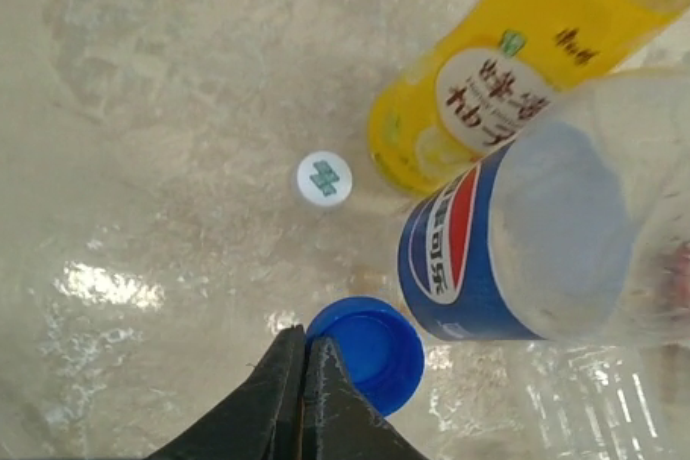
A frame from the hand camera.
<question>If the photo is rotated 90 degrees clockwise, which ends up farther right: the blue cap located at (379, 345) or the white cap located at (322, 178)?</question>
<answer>the white cap</answer>
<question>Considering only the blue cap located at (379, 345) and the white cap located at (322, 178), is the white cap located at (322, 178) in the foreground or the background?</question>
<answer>the background</answer>
